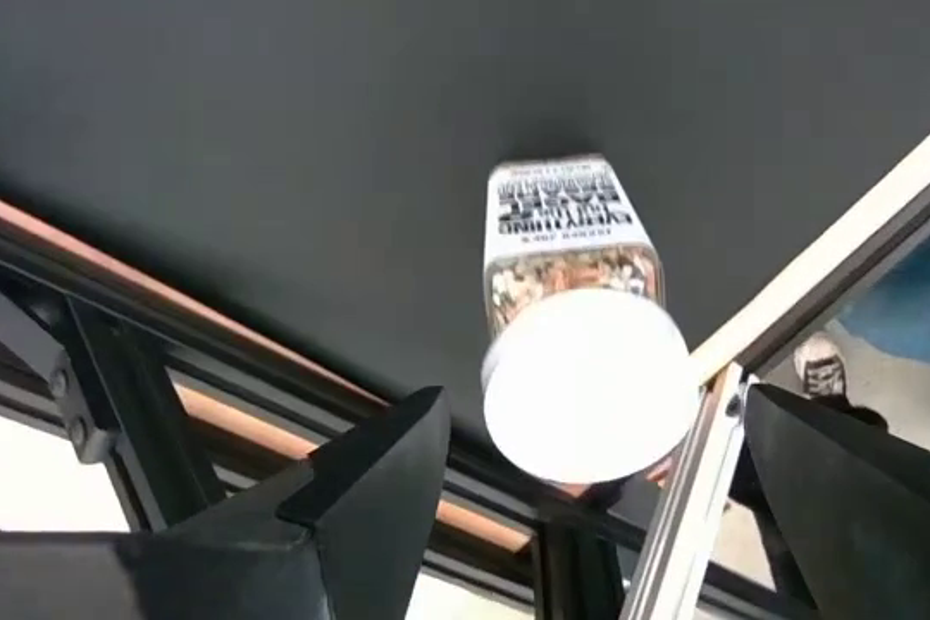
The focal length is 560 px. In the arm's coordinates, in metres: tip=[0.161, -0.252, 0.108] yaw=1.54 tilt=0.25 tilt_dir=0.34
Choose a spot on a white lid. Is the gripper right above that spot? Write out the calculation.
White lid: at (584, 383)
Going straight down, the gripper lands at: (584, 391)
Offset right in the image ≈ 0.001 m
Offset up in the image ≈ 0.002 m
Image right, in the arm's axes = (cos(yaw), sin(yaw)) = (cos(1.54), sin(1.54)) = (0.031, 1.000)
Image up, in the arm's axes = (-sin(yaw), cos(yaw)) = (-1.000, 0.031)
Move = offset right · image right + offset up · image up = 0.001 · (0.031, 1.000) + 0.002 · (-1.000, 0.031) = (-0.002, 0.001) m
New position = tip + move = (0.161, -0.252) + (-0.002, 0.001) = (0.159, -0.251) m
Distance to move = √((-0.002)² + 0.001²) = 0.002 m
Lined up (within 0.02 m)? 0.002 < 0.02, so yes
